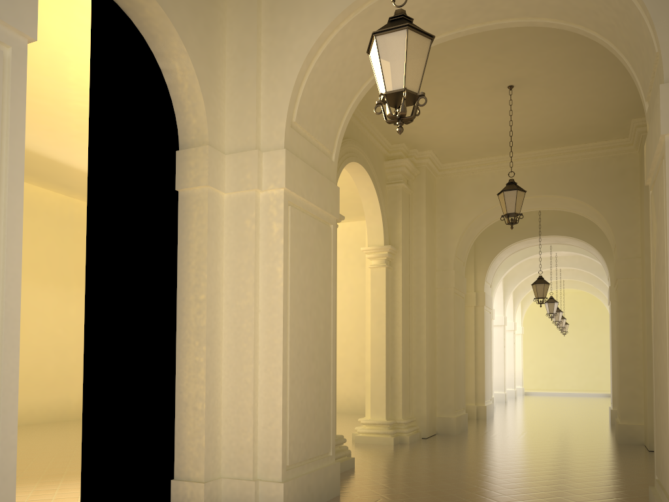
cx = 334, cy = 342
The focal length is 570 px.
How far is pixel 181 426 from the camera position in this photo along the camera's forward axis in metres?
6.14

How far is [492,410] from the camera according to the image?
18.9 meters

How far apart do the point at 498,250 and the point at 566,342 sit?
877 inches

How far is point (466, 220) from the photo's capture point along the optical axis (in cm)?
1390

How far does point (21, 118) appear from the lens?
3329 mm

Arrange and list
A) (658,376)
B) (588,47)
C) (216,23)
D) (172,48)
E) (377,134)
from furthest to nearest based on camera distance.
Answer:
(377,134)
(588,47)
(216,23)
(172,48)
(658,376)

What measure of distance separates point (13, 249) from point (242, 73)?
403cm

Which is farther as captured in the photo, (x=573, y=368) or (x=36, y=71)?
(x=573, y=368)

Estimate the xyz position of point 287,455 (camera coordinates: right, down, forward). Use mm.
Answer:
(-516, 1236, 6229)

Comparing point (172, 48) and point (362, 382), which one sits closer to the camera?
point (172, 48)

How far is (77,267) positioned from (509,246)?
13365 millimetres

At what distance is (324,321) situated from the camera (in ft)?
23.3

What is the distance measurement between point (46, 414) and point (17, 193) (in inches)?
584

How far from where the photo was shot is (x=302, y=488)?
6.39 m

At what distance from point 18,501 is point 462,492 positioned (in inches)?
219

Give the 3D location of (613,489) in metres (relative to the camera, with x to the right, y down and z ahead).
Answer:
(3.77, 1.99, 7.75)

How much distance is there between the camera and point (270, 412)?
616cm

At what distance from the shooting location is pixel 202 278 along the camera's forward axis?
6.10m

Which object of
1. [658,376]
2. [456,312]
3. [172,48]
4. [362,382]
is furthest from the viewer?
[362,382]

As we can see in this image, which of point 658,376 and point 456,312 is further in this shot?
point 456,312

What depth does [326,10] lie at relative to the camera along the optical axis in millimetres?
6077

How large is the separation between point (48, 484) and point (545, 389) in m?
33.8

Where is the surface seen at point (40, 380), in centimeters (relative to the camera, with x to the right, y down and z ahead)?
(-833, 109, 1619)
